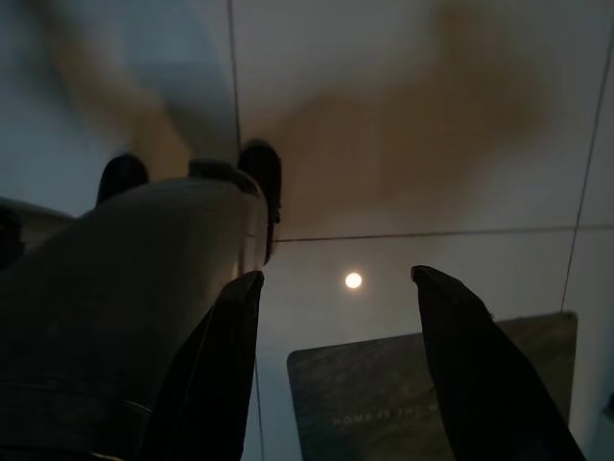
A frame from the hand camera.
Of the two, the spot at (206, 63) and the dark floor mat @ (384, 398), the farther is the dark floor mat @ (384, 398).
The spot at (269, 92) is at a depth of 56.9 centimeters.
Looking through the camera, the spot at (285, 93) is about 57.1 centimeters away.
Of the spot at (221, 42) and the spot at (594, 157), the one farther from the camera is the spot at (594, 157).
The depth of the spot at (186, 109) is 55.9 centimeters.
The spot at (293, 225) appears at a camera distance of 61.6 centimeters.
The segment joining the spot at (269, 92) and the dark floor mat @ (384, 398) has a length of 56.3 centimeters.
